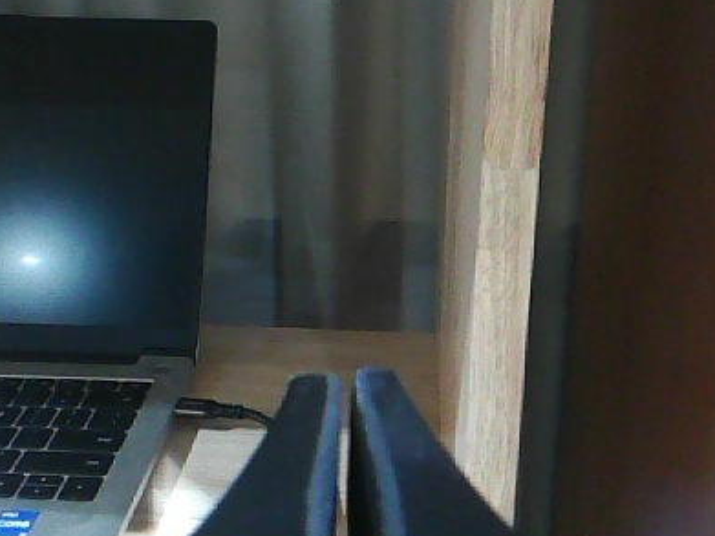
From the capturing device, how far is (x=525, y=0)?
257mm

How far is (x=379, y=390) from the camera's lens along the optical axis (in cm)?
11.1

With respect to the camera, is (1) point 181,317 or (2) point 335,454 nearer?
(2) point 335,454

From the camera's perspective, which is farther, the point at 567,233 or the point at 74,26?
the point at 567,233

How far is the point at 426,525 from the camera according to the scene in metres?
0.082

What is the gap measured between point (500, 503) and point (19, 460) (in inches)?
9.86

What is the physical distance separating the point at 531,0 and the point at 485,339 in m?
0.110

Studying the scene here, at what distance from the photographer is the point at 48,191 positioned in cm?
55.4

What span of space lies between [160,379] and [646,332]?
1.048 ft

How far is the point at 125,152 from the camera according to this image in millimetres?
554

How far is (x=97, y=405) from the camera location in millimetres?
496

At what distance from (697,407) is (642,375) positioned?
97 millimetres

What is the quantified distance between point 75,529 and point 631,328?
0.404 m

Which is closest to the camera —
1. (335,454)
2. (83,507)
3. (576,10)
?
(335,454)

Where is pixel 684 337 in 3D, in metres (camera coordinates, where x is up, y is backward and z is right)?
(-0.041, -0.541, 0.194)

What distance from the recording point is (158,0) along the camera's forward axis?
0.640m

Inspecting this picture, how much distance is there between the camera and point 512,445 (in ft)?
1.037

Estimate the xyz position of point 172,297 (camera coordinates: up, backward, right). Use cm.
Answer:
(-1.8, -55.0, -11.3)

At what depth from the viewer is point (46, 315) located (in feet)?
1.810

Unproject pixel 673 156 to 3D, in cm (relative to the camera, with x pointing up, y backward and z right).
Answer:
(6.9, -55.6, 19.5)

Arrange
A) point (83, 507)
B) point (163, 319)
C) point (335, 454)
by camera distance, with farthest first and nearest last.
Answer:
point (163, 319), point (83, 507), point (335, 454)

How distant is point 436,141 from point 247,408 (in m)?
0.289
